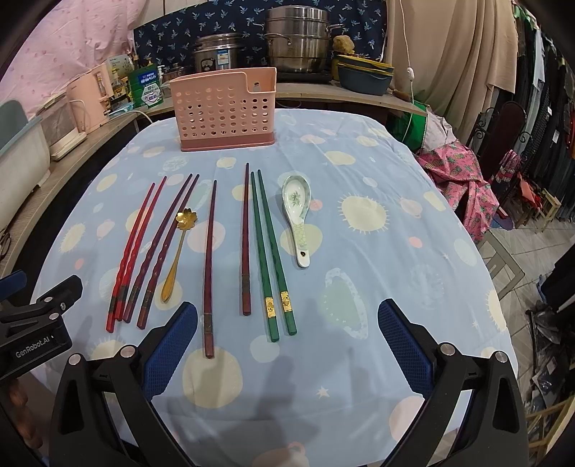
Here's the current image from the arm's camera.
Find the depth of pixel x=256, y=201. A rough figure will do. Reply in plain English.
Roughly 28 centimetres.

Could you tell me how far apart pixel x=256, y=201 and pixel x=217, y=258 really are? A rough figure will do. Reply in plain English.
Roughly 9 centimetres.

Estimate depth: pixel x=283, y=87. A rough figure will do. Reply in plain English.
Roughly 68 centimetres from the viewpoint.

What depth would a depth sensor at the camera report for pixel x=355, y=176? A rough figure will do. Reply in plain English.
Somewhere near 32 centimetres.

